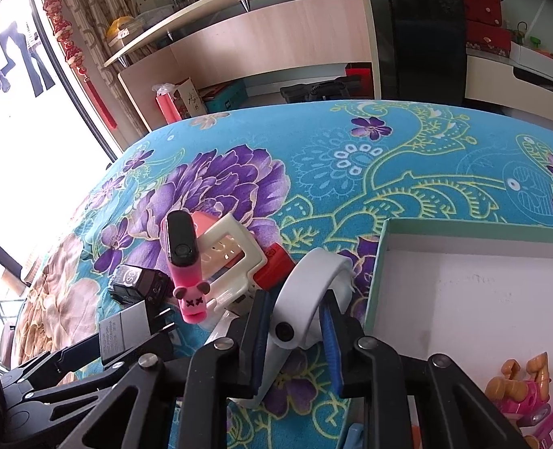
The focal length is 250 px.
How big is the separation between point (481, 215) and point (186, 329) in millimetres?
237

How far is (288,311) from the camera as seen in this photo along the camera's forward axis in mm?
108

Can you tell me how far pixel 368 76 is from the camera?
108.8cm

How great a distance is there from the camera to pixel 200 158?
0.993 feet

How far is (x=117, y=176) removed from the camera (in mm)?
363

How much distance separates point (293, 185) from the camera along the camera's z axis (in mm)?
216

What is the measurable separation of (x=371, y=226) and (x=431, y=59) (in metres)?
1.102

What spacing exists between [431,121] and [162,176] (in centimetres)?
33.7

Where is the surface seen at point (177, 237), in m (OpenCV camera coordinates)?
(-0.054, 0.007, 0.128)

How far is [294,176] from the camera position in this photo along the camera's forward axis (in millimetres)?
224

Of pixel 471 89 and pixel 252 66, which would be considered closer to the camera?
pixel 471 89

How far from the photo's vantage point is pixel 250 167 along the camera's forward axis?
255mm

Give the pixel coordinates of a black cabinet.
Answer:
[422, 36]

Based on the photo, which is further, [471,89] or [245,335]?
[471,89]

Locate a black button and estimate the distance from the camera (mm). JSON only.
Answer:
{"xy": [284, 331], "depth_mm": 108}

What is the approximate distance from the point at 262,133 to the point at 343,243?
0.621ft

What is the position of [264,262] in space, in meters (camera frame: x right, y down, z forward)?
(-0.007, 0.022, 0.140)

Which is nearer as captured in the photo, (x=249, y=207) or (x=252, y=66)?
(x=249, y=207)

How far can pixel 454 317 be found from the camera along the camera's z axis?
0.110m
